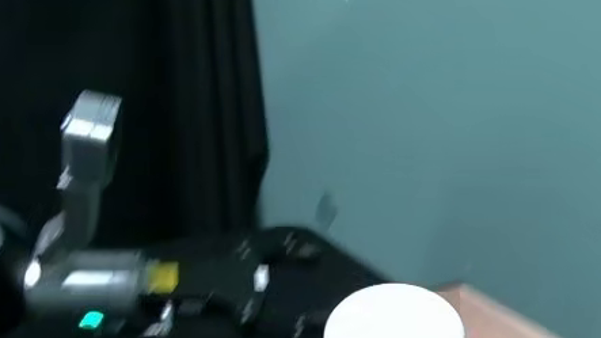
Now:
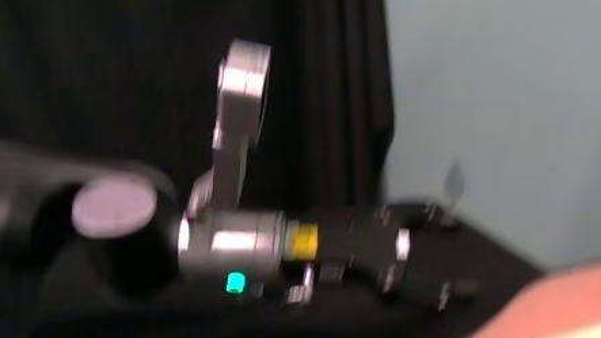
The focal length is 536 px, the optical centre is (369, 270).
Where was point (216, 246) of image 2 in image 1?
[67, 285]
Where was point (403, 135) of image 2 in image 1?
[278, 160]
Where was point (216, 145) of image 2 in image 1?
[64, 189]
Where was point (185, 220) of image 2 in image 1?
[34, 260]
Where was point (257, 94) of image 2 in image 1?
[102, 142]
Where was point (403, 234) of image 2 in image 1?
[262, 269]
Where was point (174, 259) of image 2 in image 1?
[20, 299]
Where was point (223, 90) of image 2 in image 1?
[67, 136]
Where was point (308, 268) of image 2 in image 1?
[168, 303]
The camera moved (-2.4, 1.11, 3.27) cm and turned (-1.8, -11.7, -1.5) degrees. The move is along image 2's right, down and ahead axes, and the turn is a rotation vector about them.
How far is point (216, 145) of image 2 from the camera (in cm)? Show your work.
Match in image 1: (64, 189)
Lens distortion: small
Without the rotation = (64, 189) rotated by (1.8, 11.7, 1.5) degrees = (196, 173)
Parallax in y = 173 - 145 = 28 px
Pixels from centre = 173 - 270 = -97 px
Depth = (focal length · move down - pixels from centre · move ahead) / parallax = (536 · 1.11 - (-97) · 3.27) / 28 = (594.96 - (-317.19)) / 28 = 912.15 / 28 = 32.6 cm
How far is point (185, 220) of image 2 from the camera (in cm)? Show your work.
Match in image 1: (34, 260)
Lens distortion: small
Without the rotation = (34, 260) rotated by (1.8, 11.7, 1.5) degrees = (171, 238)
Parallax in y = 238 - 220 = 18 px
Pixels from centre = 238 - 270 = -32 px
Depth = (focal length · move down - pixels from centre · move ahead) / parallax = (536 · 1.11 - (-32) · 3.27) / 18 = (594.96 - (-104.64)) / 18 = 699.6 / 18 = 38.9 cm
